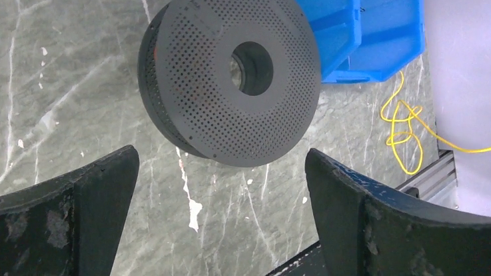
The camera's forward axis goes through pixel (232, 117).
1. In cm, how far is the perforated flange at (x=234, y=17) from the fingertips along x, y and z, given camera axes x right, y down, z forward? Positive values mean it lies in that axis's positive direction from the fingertips.
[0.8, -11.4, 12.9]
